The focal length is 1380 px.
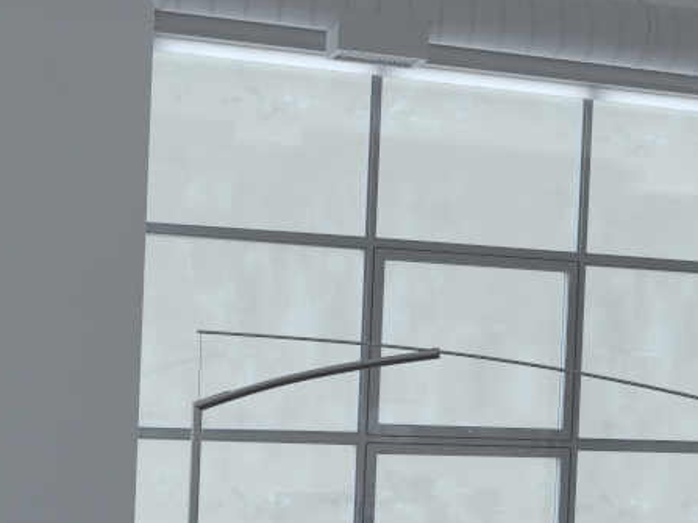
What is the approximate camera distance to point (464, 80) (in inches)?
221

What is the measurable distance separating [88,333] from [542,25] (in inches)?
73.7

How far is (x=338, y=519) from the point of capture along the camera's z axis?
790 inches

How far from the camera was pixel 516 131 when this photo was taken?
23173mm

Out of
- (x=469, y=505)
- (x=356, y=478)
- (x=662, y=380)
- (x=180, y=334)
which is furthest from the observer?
(x=662, y=380)

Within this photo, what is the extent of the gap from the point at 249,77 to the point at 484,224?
4546mm

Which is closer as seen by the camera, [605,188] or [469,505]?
[469,505]

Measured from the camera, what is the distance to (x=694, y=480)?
2344cm

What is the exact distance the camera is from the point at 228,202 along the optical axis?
63.8ft

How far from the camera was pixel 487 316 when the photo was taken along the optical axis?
73.0ft

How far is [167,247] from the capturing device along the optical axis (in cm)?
1919

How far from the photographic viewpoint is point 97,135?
4945 millimetres

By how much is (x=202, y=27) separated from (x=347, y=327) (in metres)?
15.1

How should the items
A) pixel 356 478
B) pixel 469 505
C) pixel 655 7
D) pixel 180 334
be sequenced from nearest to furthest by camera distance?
pixel 655 7
pixel 356 478
pixel 180 334
pixel 469 505

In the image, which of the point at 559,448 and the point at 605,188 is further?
the point at 605,188

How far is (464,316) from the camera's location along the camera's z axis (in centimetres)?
2189

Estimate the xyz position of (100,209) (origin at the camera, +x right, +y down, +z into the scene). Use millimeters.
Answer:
(-858, -173, 4931)

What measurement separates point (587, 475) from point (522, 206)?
4.58 metres

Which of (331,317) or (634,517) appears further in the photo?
(634,517)

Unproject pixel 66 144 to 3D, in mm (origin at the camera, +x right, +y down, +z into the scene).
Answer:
(-967, -396, 4917)

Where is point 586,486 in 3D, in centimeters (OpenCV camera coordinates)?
(391, 369, 2241)

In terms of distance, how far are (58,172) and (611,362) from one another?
18.4 metres

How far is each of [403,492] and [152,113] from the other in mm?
6520
